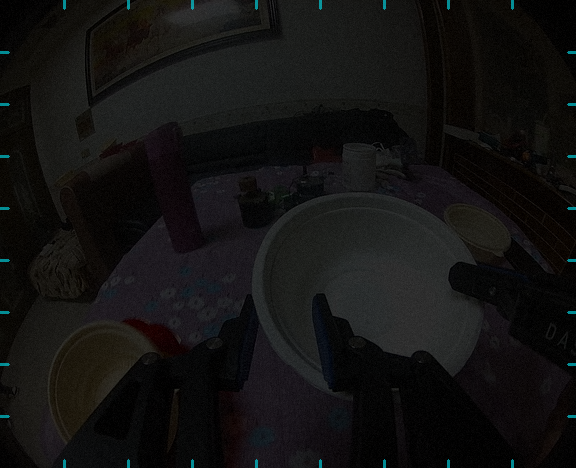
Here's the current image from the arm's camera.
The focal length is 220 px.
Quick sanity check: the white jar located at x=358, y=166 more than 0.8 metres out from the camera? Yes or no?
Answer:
no
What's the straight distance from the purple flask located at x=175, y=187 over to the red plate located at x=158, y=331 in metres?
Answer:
approx. 0.234 metres
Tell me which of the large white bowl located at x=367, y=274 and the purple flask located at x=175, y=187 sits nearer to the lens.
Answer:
the large white bowl
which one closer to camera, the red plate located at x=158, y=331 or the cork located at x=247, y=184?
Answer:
the red plate
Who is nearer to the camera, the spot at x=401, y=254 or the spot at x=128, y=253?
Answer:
the spot at x=401, y=254
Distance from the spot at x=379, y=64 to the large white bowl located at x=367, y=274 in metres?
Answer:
approx. 1.911 metres
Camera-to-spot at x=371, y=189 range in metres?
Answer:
approx. 0.518 metres
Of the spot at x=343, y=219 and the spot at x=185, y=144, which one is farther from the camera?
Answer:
the spot at x=185, y=144
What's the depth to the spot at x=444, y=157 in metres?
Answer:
approx. 1.200 metres
